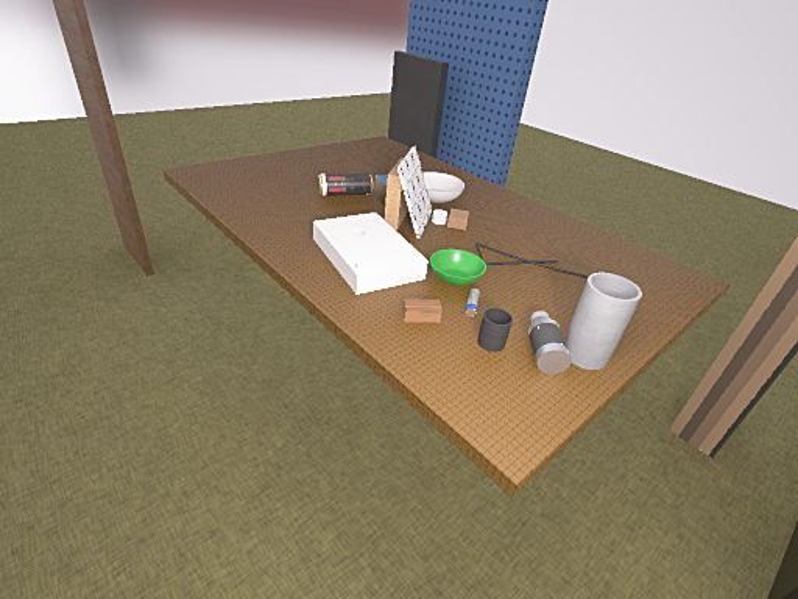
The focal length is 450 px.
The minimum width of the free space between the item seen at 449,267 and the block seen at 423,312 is 6.9 centimetres.
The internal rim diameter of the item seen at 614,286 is 6.5 centimetres.
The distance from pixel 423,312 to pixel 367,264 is 14.6 centimetres.
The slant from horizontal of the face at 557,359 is 89°.
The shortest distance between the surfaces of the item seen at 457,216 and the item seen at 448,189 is 5.2 centimetres.
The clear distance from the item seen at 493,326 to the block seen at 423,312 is 6.8 centimetres.
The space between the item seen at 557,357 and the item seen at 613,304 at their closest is 0.8 centimetres.
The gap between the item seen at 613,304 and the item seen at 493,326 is 9.1 centimetres.
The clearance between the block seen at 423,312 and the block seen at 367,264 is 7.4 centimetres.
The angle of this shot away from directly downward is 55°.
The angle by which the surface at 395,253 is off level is 0°.
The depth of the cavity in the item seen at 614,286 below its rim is 12.9 centimetres.
